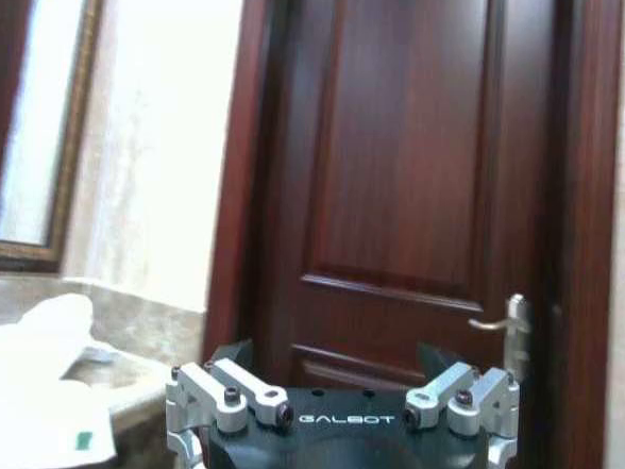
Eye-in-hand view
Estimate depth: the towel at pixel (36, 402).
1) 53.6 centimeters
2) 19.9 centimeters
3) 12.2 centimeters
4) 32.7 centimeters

1)

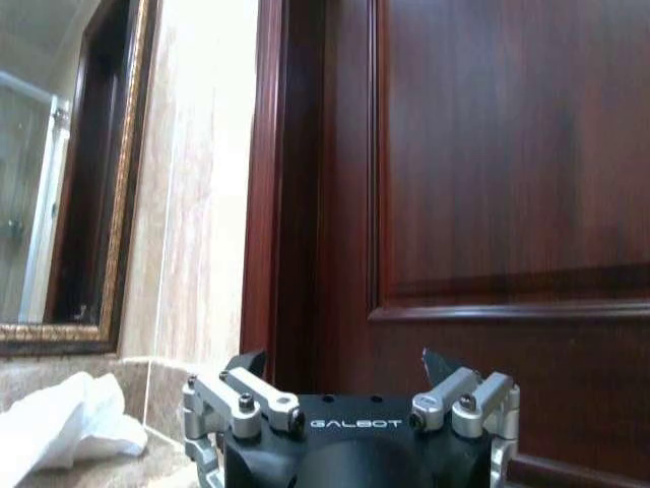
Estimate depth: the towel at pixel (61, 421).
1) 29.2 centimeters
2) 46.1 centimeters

2)

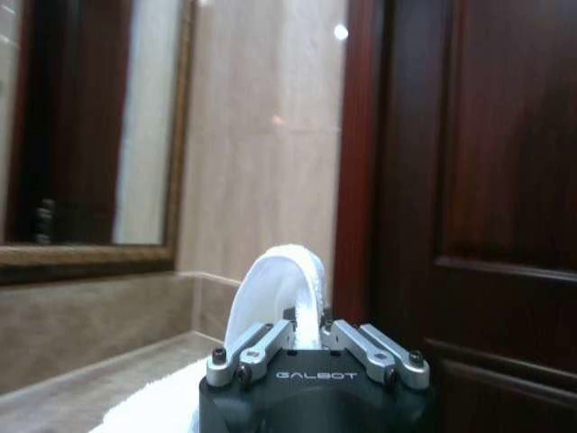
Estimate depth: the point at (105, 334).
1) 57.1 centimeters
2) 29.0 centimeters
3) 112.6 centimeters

1)

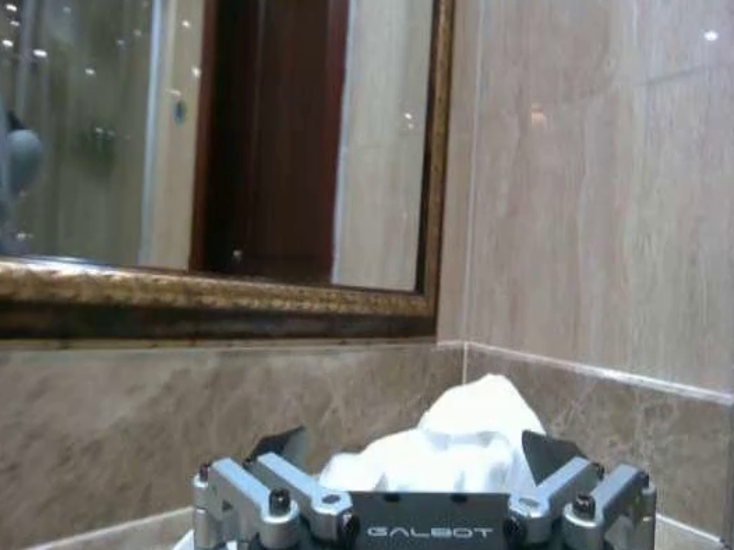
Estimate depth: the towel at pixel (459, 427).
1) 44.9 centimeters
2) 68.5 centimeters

1)

